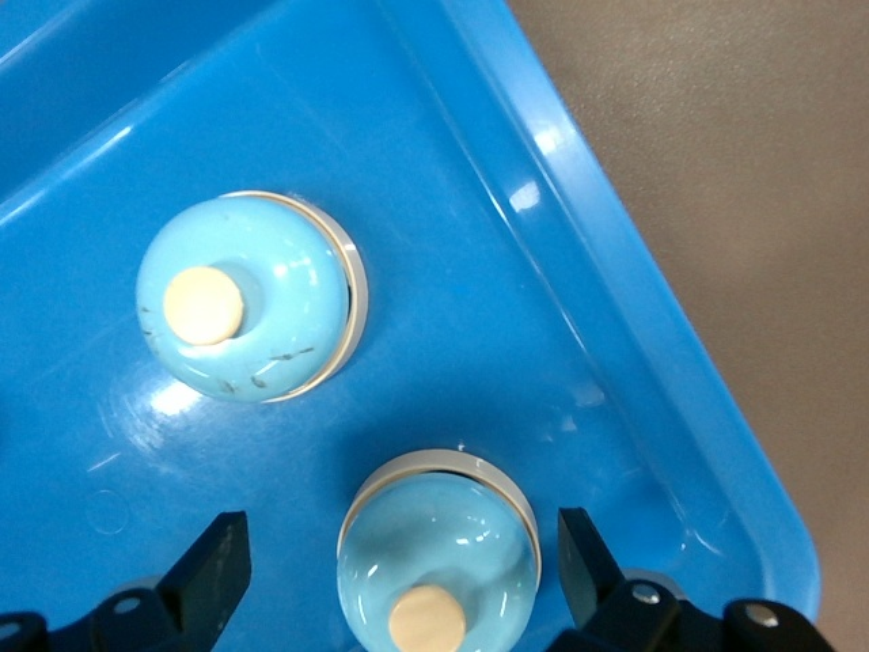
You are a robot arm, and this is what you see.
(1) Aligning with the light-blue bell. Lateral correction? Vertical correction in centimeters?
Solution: right: 1.2 centimetres, down: 0.2 centimetres
